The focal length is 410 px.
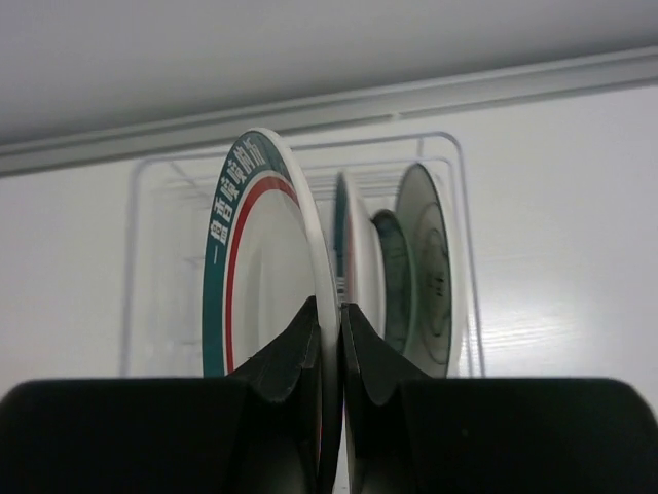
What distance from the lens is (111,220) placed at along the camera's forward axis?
1.655ft

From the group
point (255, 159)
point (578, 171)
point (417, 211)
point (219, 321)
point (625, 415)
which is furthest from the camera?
point (578, 171)

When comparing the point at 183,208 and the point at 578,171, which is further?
the point at 183,208

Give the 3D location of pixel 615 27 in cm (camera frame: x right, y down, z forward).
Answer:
(31.9, -25.7, 45.8)

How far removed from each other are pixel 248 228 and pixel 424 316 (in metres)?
0.14

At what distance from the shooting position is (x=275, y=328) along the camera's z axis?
8.49 inches

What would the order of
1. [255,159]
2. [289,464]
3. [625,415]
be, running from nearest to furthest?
[625,415] < [289,464] < [255,159]

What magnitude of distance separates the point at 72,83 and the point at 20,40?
6.7 cm

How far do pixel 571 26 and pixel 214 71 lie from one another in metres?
0.41

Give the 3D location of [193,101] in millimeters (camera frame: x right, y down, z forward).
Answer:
(-182, -192, 514)

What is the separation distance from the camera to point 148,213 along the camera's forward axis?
0.50m

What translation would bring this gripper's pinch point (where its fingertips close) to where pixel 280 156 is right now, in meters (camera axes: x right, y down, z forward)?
(-0.019, -0.058, 0.006)

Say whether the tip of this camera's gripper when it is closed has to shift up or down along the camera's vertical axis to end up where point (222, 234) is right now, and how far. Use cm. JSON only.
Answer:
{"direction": "up", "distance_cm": 3.2}

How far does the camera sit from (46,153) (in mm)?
541

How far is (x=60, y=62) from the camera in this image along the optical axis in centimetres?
43.3

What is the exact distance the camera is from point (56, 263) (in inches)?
19.63

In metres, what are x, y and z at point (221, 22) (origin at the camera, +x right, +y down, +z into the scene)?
(-0.115, -0.230, 0.401)

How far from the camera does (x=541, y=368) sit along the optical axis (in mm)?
411

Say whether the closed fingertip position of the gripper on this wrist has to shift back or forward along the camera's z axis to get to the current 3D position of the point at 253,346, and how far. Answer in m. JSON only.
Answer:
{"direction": "forward", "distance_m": 0.085}

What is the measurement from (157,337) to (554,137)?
51.2 centimetres

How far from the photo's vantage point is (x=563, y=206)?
0.44 meters

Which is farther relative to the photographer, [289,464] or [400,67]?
[400,67]

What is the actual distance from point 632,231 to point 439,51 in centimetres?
29.2

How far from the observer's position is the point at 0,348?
48.4 centimetres

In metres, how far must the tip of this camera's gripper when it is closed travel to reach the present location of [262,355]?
0.06

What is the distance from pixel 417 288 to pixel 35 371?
46.8 cm

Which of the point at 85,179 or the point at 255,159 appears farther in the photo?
the point at 85,179
